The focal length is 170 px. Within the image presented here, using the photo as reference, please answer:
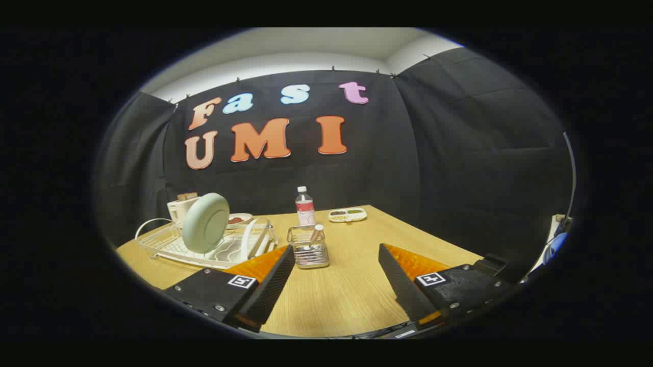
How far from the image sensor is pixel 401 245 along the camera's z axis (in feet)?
1.216

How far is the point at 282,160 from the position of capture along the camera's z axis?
32.85 inches

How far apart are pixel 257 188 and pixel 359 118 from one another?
2.383ft

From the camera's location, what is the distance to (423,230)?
89.3 cm

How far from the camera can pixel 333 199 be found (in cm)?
87.0

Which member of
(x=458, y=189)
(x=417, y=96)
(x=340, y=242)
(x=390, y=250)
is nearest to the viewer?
(x=390, y=250)

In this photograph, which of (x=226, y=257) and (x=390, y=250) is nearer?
(x=390, y=250)

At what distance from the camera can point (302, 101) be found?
838 mm

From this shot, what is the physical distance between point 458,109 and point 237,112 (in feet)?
4.076

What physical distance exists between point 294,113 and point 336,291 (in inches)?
37.00

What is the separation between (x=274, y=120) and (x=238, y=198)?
1.754ft

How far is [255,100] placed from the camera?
80.7 centimetres

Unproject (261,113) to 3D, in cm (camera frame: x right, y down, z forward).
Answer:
(-39.6, -51.1, 81.4)

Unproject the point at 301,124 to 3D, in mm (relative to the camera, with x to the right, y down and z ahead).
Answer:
(-159, -411, 837)

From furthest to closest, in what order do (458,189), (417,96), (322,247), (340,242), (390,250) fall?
(417,96) > (458,189) > (340,242) > (322,247) > (390,250)

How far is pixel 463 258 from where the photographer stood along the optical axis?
0.235 metres

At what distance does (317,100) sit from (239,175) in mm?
662

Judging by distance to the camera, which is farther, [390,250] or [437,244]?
[437,244]

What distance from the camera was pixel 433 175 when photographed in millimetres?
813

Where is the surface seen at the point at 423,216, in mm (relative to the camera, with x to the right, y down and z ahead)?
(568, 183, 896)

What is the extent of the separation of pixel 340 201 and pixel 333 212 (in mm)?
150

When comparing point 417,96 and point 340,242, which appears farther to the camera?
point 417,96

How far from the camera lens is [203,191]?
0.796m
